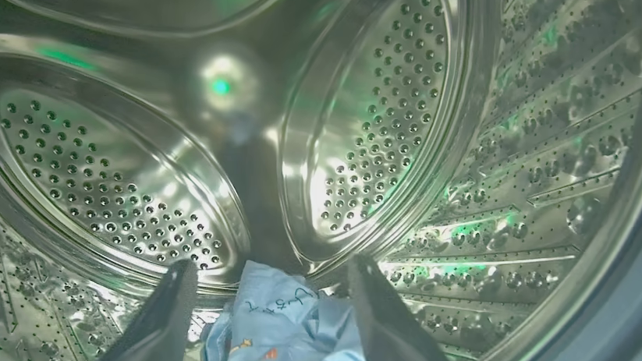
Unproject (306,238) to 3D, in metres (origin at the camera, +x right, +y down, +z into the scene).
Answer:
(-0.016, 0.067, 0.433)

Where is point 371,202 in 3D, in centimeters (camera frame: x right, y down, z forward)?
(5.5, 2.5, 43.2)

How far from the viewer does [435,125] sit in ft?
1.30

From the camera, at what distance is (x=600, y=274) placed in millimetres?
155

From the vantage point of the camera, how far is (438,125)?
1.301ft

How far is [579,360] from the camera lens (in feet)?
0.50

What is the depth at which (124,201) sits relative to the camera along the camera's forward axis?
35.7cm

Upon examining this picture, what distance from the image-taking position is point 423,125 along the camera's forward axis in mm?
402

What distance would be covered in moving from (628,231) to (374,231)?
0.984 ft

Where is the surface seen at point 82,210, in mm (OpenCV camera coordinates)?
(-230, 28, 347)

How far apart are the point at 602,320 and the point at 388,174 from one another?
282mm

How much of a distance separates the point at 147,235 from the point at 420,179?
288mm

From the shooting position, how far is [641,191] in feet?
0.47

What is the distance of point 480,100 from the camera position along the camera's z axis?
36.6 cm

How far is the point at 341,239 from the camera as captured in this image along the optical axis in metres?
0.45
